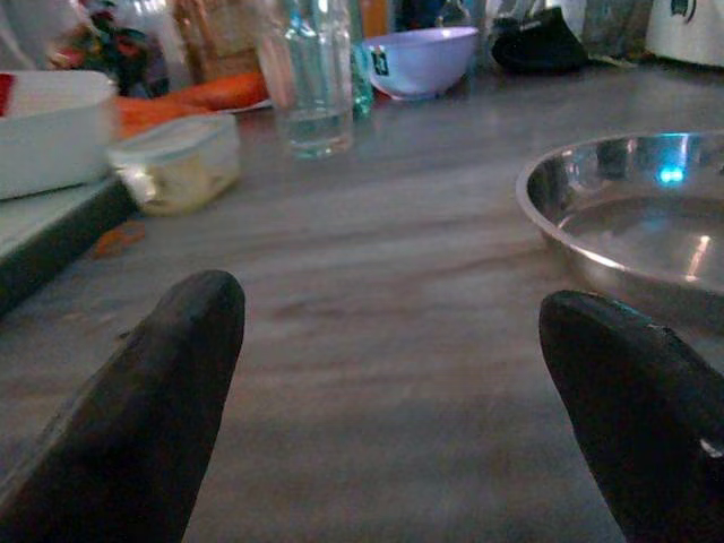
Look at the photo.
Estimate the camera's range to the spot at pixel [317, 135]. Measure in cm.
35.7
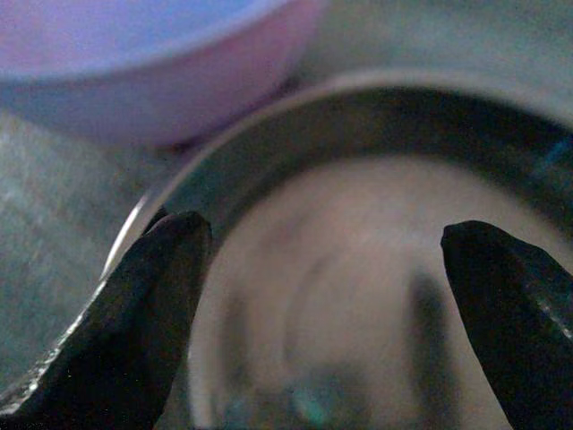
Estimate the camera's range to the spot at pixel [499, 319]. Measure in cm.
7.1
